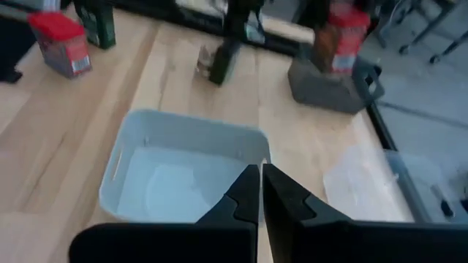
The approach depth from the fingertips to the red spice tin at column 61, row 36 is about 0.264 metres.
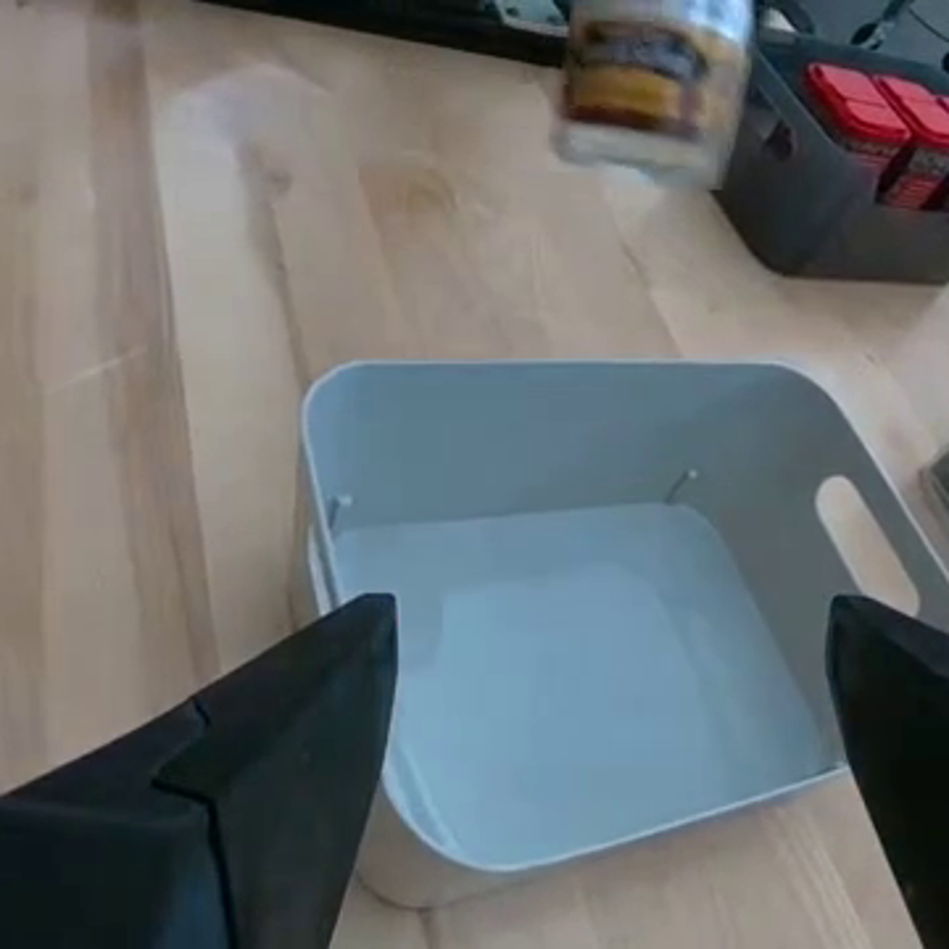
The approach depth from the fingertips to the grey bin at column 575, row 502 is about 0.216 metres.
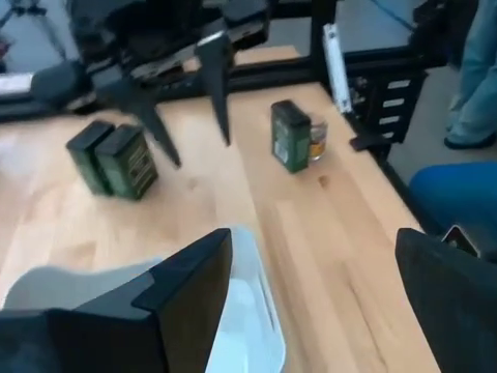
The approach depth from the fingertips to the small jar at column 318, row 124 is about 0.354 metres.
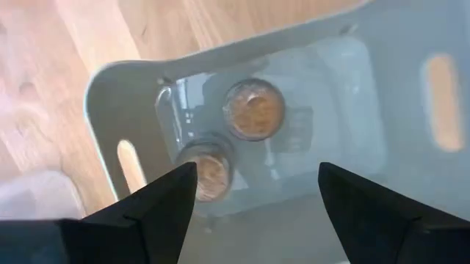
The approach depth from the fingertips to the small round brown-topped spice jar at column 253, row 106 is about 0.040 metres.
